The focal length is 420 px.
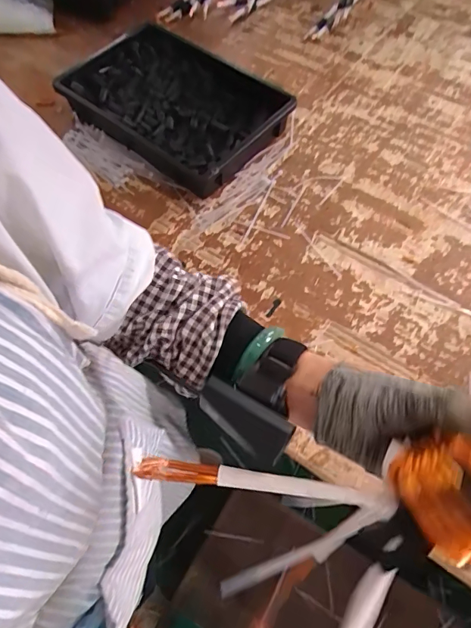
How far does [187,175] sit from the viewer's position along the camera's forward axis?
26.79 inches

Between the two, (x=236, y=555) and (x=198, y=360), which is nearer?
(x=198, y=360)

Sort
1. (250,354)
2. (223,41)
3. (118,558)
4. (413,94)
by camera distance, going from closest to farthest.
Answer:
(250,354)
(118,558)
(413,94)
(223,41)

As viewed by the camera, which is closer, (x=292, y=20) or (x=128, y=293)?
(x=128, y=293)

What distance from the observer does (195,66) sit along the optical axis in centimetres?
83.8

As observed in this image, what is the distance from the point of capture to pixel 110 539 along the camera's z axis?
0.361 m

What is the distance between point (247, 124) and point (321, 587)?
1002mm

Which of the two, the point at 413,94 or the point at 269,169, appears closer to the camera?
the point at 269,169

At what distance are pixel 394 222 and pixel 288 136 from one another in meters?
0.257

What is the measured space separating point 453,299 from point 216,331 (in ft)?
1.427

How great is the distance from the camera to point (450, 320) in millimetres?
593

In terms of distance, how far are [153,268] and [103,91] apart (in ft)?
1.986

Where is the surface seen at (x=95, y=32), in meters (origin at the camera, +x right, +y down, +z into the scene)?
(-0.322, -0.646, 0.973)

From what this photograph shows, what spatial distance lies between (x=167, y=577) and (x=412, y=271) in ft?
3.166

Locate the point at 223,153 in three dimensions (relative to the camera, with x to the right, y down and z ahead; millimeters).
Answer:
(-20, -278, 738)

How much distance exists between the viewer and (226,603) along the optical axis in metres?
0.897

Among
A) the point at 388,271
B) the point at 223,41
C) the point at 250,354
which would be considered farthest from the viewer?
the point at 223,41

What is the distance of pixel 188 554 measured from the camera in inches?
43.98

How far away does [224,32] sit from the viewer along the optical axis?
97.3cm

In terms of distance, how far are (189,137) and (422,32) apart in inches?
23.47

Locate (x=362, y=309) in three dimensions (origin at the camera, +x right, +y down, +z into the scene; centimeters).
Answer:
(18.1, -0.6, 60.7)

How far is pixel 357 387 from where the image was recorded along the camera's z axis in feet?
0.972

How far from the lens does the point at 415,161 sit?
2.450ft
